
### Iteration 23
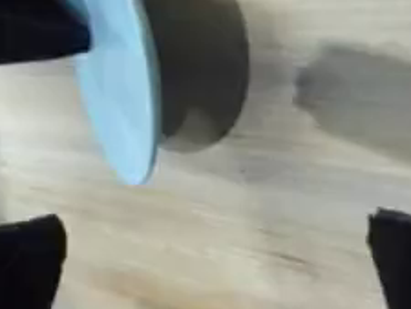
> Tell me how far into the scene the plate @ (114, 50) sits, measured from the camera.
The depth of the plate @ (114, 50) is 29.8 cm.

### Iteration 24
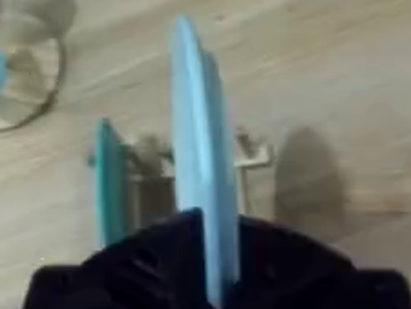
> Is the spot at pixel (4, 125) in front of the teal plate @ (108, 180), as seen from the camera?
Nope.
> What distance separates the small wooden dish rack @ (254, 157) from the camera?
The small wooden dish rack @ (254, 157) lies at roughly 47.2 cm from the camera.
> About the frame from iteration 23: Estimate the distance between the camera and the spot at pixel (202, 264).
The spot at pixel (202, 264) lies at roughly 36.5 cm from the camera.
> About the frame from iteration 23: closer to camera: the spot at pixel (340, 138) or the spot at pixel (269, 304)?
Weighing the spot at pixel (340, 138) against the spot at pixel (269, 304) for camera distance, the nearer is the spot at pixel (340, 138).
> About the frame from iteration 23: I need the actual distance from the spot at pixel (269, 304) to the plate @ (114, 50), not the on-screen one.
The straight-line distance between the spot at pixel (269, 304) and the plate @ (114, 50) is 15.1 cm.
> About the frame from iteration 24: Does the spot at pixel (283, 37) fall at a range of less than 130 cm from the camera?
Yep.
